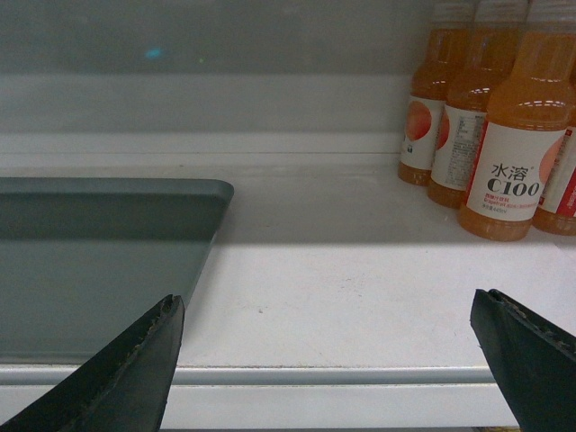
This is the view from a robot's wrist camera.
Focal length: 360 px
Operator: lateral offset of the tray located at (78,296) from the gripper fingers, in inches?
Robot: From here, 6.9 in left.
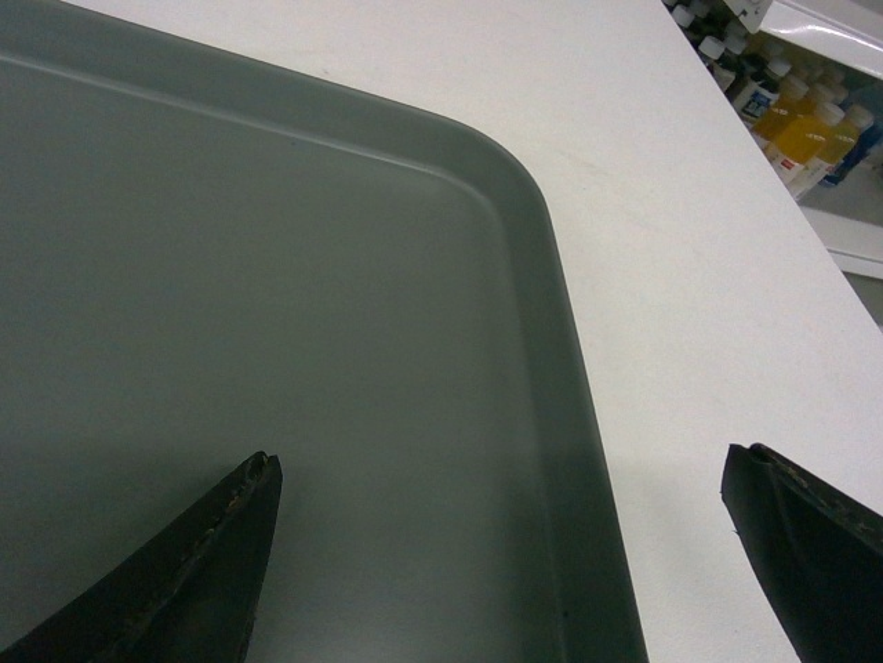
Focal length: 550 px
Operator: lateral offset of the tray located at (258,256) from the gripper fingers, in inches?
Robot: From here, 2.4 in left.
